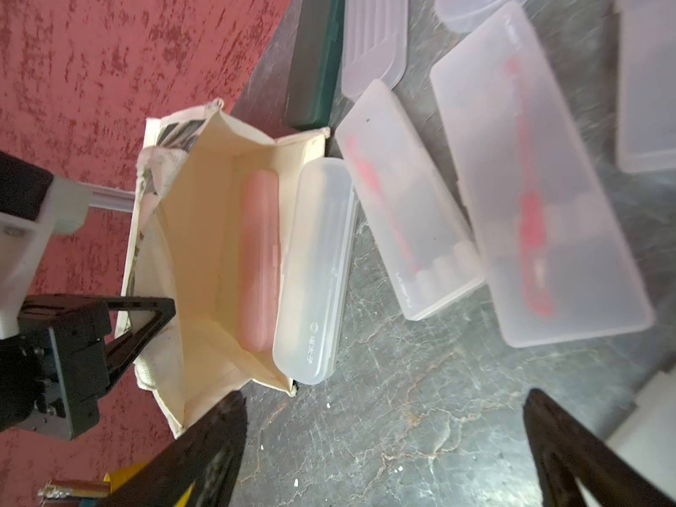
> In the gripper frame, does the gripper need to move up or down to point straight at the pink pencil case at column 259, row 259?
down
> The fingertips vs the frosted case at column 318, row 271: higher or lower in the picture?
lower
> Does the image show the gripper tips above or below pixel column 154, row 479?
above
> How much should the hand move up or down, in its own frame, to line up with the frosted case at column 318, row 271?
62 millimeters down
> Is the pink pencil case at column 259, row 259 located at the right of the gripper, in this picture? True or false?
false
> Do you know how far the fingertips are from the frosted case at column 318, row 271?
209 millimeters
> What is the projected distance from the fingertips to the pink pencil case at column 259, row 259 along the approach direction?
257 millimeters
